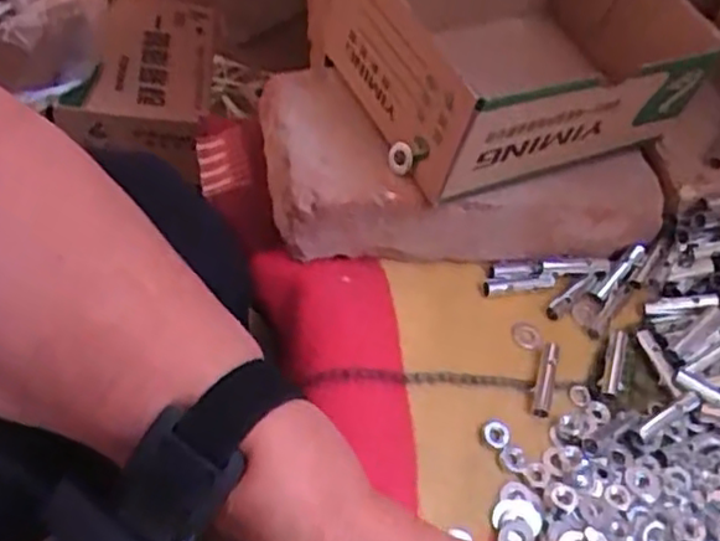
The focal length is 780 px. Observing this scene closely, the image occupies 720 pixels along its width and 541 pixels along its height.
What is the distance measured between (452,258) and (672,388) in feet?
0.467

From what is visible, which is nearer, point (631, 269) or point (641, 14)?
point (631, 269)

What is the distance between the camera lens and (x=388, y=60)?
0.403m

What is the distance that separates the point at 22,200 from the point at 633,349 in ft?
1.095

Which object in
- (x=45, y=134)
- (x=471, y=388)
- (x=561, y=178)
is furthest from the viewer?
(x=561, y=178)

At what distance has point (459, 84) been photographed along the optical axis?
35.2 centimetres

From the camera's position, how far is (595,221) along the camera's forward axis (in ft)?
1.474

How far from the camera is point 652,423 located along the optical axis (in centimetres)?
41.2

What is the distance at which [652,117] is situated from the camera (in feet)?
1.475

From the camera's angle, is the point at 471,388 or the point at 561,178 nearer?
the point at 471,388

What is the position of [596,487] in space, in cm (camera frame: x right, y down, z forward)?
(11.7, 10.7, 38.4)

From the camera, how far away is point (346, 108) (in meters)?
0.444

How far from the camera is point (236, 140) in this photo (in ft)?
1.687

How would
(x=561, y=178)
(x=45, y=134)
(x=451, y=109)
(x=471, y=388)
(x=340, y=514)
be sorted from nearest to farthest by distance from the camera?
1. (x=340, y=514)
2. (x=45, y=134)
3. (x=451, y=109)
4. (x=471, y=388)
5. (x=561, y=178)

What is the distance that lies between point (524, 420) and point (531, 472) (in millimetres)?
28

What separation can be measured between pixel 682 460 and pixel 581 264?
0.127m

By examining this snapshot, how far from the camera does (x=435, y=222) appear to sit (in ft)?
1.399

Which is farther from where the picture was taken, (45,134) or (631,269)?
(631,269)

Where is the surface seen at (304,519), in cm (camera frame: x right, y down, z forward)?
(-1.8, 8.2, 26.0)

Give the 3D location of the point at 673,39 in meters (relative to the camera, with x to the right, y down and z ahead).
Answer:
(0.223, -0.164, 0.550)

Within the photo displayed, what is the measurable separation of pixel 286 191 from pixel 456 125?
10.2 cm

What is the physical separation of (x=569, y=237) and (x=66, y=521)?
0.308 meters

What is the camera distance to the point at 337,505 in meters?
0.263
